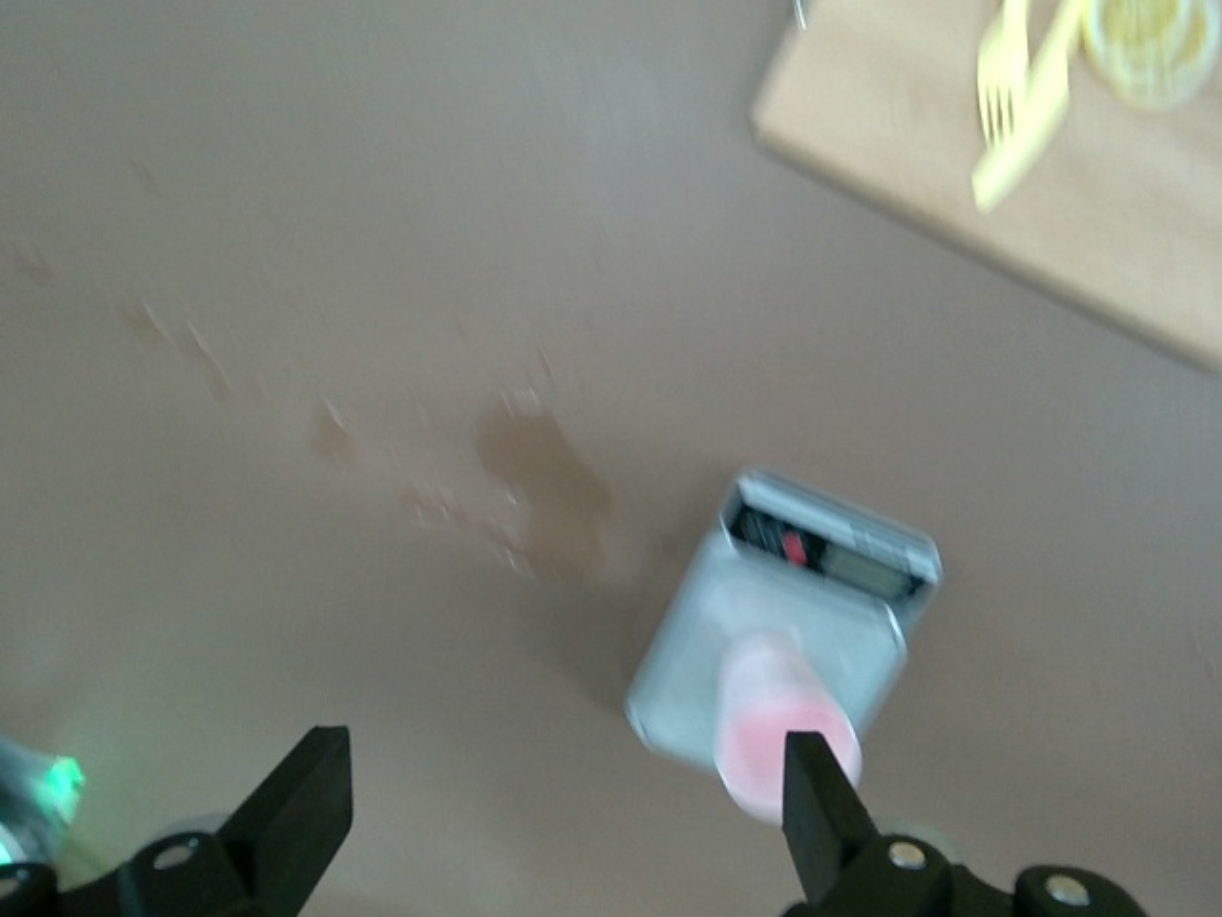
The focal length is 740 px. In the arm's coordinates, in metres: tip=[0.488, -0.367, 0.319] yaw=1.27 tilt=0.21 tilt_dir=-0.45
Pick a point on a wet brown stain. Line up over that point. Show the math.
Wet brown stain: pixel (527, 453)
Going straight down, the gripper lands at: (616, 414)
Offset right in the picture ≈ -0.058 m
Offset up in the picture ≈ -0.025 m
Picture right, in the arm's axes = (cos(yaw), sin(yaw)) = (cos(1.27), sin(1.27)) = (0.296, 0.955)
Picture up, in the arm's axes = (-sin(yaw), cos(yaw)) = (-0.955, 0.296)
Move = offset right · picture right + offset up · picture up = -0.058 · (0.296, 0.955) + (-0.025) · (-0.955, 0.296) = (0.007, -0.063) m
New position = tip + move = (0.488, -0.367) + (0.007, -0.063) = (0.495, -0.430) m
Distance to move = √(0.007² + (-0.063)²) = 0.063 m
Already lined up (within 0.02 m)? 0.063 ≥ 0.02, so no
